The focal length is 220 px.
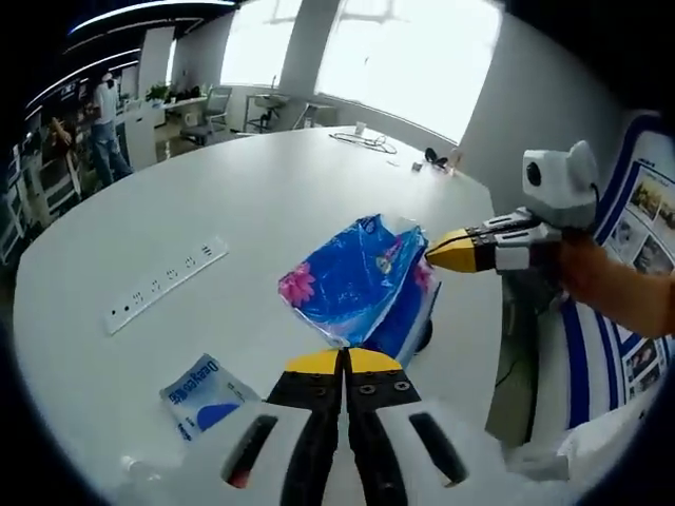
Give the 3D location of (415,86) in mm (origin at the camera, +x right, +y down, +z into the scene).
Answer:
(697, -1606, 1670)

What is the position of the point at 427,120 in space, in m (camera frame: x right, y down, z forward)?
(0.820, -1.272, 1.805)

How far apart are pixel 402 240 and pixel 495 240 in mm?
83

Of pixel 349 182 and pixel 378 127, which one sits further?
pixel 378 127

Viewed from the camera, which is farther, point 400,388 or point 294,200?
point 294,200

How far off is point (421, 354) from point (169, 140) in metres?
4.263

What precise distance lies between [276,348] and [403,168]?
3.324 ft

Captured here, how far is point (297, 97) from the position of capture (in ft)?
7.525

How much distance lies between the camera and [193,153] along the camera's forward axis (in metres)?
0.675

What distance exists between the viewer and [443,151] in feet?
6.059

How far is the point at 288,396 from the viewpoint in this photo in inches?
2.51

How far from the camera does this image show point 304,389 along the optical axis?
0.068m

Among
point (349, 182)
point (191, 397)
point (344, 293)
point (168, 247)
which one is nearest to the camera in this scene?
point (344, 293)

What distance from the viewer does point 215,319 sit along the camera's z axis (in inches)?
11.13

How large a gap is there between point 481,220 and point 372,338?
3.046 feet

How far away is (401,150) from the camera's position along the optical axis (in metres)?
1.350

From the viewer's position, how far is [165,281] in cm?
29.3

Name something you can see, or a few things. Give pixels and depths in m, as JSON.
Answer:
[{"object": "white table", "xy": [273, 200], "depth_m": 0.546}, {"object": "blue tissue pack", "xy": [364, 279], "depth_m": 0.160}]
